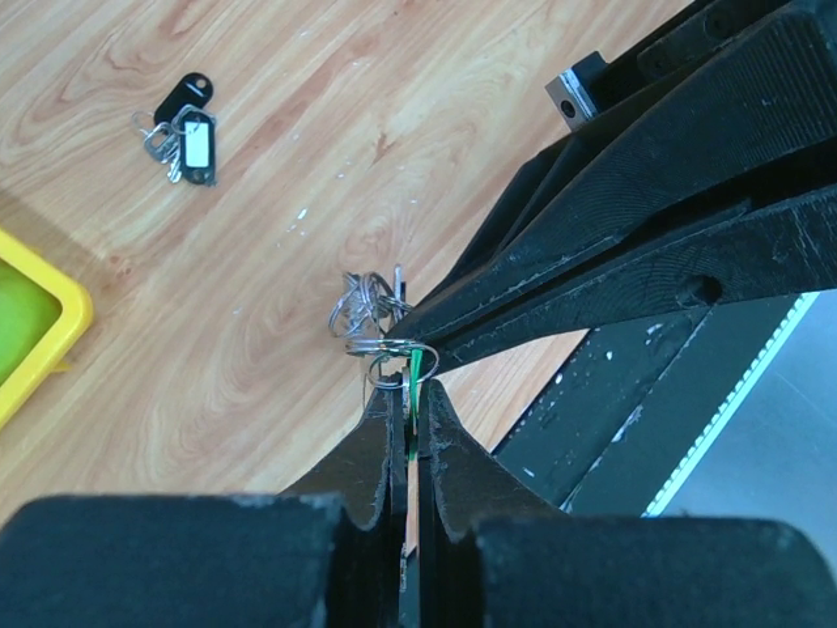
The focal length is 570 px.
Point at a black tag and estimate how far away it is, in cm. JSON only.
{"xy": [192, 92], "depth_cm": 37.5}
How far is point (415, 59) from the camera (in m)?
0.408
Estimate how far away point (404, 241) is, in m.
0.401
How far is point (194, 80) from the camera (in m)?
0.376
